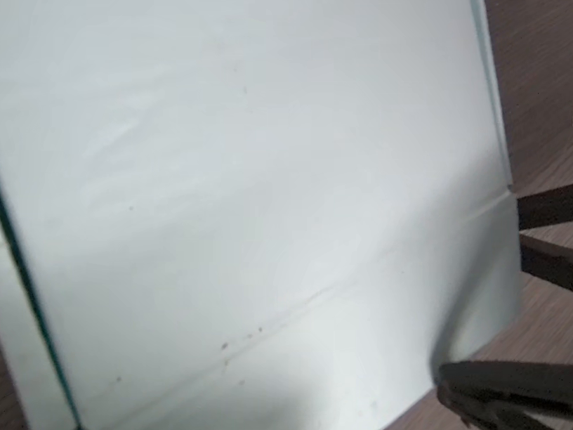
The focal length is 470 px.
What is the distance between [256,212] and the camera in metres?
0.102

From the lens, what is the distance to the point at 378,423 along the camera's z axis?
126 millimetres

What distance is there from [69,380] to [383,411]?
0.273ft

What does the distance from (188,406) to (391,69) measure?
0.304 feet

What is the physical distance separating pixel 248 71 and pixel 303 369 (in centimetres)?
6.4

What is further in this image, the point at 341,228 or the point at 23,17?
the point at 341,228

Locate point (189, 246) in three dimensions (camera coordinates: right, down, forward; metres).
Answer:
(-0.019, 0.006, 0.091)

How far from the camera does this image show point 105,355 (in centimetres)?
8.1

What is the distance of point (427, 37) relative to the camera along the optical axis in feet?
0.457

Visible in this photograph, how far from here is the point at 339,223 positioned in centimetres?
11.8

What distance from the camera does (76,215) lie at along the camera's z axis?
3.05 inches

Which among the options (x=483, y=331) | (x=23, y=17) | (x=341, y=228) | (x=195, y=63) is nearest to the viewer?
(x=23, y=17)

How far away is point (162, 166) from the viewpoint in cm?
8.8

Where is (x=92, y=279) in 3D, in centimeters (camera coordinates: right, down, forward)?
(-3.5, 1.1, 7.9)

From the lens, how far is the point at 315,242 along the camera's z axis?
0.369ft

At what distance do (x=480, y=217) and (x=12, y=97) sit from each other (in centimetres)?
13.2

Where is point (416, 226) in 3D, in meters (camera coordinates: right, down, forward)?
(0.034, 0.003, 0.136)

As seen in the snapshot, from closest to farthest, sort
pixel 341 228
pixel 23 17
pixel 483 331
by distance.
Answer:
1. pixel 23 17
2. pixel 341 228
3. pixel 483 331

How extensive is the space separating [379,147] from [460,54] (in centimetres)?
4.3

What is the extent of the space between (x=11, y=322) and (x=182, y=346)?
3.2 centimetres

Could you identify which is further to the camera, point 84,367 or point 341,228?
point 341,228

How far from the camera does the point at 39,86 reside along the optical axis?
7.4 centimetres

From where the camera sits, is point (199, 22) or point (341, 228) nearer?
point (199, 22)
